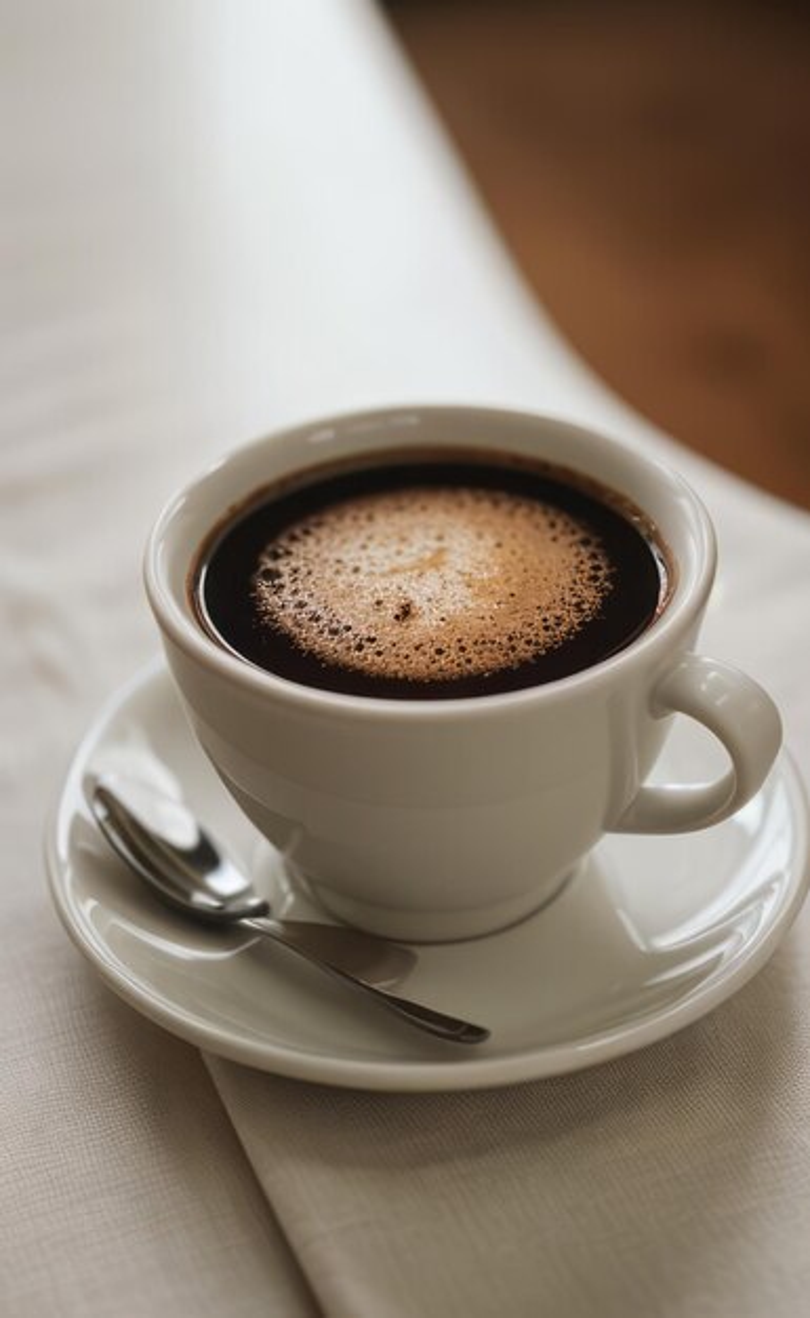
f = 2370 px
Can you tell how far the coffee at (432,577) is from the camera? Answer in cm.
44.3
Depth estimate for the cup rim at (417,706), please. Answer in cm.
38.0
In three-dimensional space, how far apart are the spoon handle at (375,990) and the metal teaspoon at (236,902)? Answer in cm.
3.9
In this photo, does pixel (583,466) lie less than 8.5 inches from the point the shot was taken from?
Nope
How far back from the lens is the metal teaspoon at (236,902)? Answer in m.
0.424
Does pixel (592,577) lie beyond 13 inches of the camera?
Yep
